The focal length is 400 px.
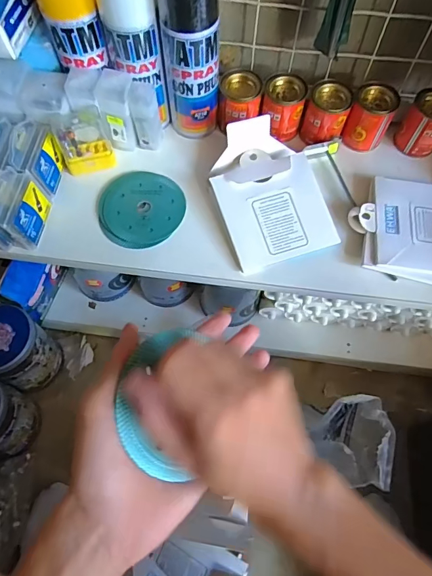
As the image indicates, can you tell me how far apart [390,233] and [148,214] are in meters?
0.30

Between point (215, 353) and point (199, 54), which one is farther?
point (199, 54)

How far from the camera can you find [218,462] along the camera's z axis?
22.5cm

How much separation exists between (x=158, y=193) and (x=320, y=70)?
0.29m

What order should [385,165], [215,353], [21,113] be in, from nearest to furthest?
[215,353]
[21,113]
[385,165]

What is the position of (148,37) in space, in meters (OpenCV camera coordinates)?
(-0.075, -0.280, 0.441)

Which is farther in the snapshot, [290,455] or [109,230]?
[109,230]

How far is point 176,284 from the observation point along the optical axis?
2.340 ft

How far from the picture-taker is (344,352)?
2.430 ft

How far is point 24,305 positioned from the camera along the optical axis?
65.6 cm

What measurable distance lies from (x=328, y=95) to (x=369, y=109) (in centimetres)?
5.6

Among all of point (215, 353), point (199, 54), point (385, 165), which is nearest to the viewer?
point (215, 353)

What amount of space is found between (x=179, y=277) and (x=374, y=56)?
0.38m

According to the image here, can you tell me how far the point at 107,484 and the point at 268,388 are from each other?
112mm

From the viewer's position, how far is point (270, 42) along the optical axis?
0.53 metres

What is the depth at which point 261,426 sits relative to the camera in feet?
0.75

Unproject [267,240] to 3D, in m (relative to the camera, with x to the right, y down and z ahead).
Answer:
(0.062, -0.058, 0.479)

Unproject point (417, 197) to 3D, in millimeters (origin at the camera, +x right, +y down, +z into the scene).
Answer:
(254, -114, 497)

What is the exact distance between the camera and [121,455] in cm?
24.5

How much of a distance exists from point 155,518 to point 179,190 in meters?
0.38

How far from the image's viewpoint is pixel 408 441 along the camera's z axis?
2.403 ft

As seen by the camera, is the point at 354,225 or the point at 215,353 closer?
the point at 215,353

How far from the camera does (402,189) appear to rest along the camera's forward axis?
499 mm
